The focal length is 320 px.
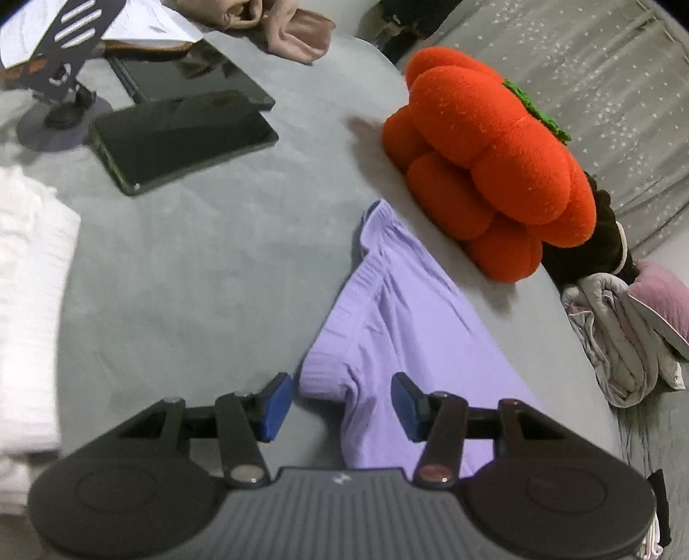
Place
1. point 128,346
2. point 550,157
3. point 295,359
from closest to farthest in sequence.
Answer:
point 128,346
point 295,359
point 550,157

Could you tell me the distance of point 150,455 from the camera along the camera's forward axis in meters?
0.062

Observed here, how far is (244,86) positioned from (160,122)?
163 millimetres

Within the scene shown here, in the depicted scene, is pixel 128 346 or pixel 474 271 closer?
pixel 128 346

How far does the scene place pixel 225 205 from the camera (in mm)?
208

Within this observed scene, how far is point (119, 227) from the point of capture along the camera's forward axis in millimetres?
149

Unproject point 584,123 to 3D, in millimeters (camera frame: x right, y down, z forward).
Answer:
(1735, -1275, 1522)

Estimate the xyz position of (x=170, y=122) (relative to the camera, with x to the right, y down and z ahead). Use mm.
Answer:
(-134, -141, 197)

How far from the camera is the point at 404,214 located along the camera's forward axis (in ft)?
1.254

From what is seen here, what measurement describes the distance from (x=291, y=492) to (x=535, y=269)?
1.928 feet

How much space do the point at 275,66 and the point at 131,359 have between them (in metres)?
0.506

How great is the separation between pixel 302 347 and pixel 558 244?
0.399 metres

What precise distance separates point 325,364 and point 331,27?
660mm

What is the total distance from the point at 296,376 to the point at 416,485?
0.123m

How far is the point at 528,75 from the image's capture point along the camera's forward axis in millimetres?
1585

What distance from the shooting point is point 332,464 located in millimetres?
159

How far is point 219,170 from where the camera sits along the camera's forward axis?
222 millimetres

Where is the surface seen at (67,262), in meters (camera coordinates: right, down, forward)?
(-0.128, -0.019, 0.108)

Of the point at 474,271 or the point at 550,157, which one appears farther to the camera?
the point at 474,271

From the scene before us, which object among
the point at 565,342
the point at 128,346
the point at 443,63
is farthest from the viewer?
the point at 565,342

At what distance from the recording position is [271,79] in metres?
0.373

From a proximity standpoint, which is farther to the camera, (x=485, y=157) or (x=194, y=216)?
(x=485, y=157)

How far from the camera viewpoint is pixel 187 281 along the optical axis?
16.3 cm
